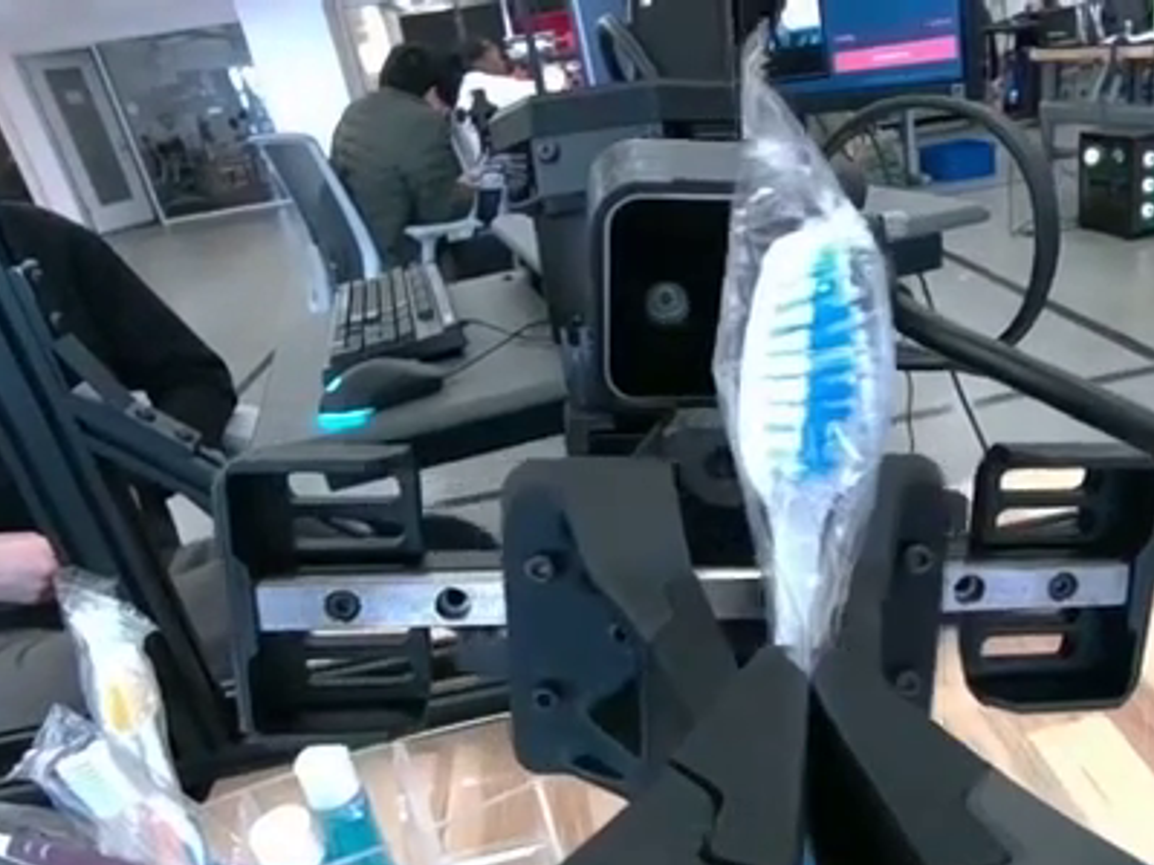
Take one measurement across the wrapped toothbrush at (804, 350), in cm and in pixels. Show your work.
True size ~ 2.1 cm
Opposite edges: (717, 345), (895, 357)
Size in the image = sqrt((895 - 717)**2 + (357 - 345)**2) = 178 px
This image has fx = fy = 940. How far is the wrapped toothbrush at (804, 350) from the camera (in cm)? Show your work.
Depth = focal length * true size / size in the image = 940 * 2.1 / 178 = 11.1 cm
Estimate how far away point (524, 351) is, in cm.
101.2
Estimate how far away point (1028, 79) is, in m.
5.50
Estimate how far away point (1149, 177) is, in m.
4.44
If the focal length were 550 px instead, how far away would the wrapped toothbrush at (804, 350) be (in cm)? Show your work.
Depth = focal length * true size / size in the image = 550 * 2.1 / 178 = 6.5 cm
